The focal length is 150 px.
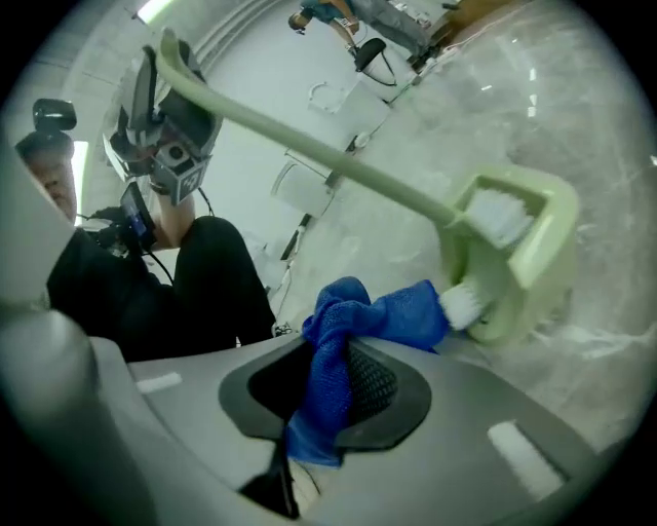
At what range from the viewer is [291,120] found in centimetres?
156.5

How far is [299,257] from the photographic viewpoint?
1.282m

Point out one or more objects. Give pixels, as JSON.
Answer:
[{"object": "bunched blue mesh cloth", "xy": [386, 313]}, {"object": "white bristles", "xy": [464, 303]}]

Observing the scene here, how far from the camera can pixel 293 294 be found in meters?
0.864

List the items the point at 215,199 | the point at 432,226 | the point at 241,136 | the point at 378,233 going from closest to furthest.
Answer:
1. the point at 432,226
2. the point at 378,233
3. the point at 241,136
4. the point at 215,199

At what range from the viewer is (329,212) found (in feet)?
3.682

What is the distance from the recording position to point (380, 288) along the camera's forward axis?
280 millimetres

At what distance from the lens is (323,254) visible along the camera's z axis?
714 millimetres

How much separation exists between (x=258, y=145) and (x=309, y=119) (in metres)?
0.734

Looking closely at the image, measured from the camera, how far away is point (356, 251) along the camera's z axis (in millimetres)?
439

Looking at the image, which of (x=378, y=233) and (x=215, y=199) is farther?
(x=215, y=199)

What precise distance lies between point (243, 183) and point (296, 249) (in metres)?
1.182

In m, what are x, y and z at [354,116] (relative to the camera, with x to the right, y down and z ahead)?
(0.223, -1.254, 1.096)

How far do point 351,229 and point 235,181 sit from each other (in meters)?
2.004

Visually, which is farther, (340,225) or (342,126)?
(342,126)

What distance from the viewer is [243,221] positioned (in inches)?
77.27

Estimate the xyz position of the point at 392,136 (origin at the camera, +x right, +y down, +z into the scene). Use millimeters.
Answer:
(329, -632, 657)

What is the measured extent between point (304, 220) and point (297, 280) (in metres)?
1.238
